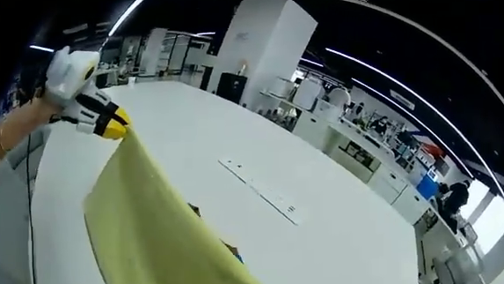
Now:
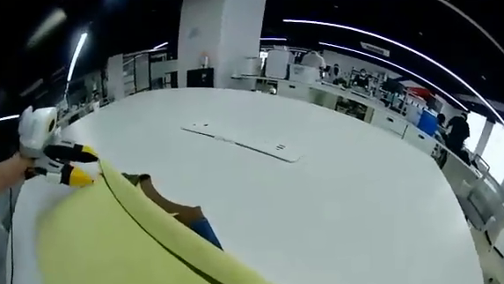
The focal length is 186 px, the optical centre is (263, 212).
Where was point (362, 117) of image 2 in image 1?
[369, 164]
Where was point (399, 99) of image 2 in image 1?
[410, 152]
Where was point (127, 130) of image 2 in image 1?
[167, 138]
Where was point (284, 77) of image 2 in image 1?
[309, 108]
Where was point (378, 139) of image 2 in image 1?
[369, 207]
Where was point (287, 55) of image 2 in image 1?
[318, 88]
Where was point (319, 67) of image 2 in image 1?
[344, 104]
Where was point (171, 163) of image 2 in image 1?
[213, 200]
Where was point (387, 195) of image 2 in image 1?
[354, 262]
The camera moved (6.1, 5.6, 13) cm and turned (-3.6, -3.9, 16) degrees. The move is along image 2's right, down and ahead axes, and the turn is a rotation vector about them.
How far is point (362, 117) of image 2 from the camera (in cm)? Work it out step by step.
Match in image 1: (369, 164)
Lens distortion: too large to triangulate
Estimated depth ≈ 363.4 cm
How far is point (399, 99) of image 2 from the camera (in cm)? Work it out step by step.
Match in image 1: (410, 152)
Lens distortion: too large to triangulate
Estimated depth ≈ 343.1 cm
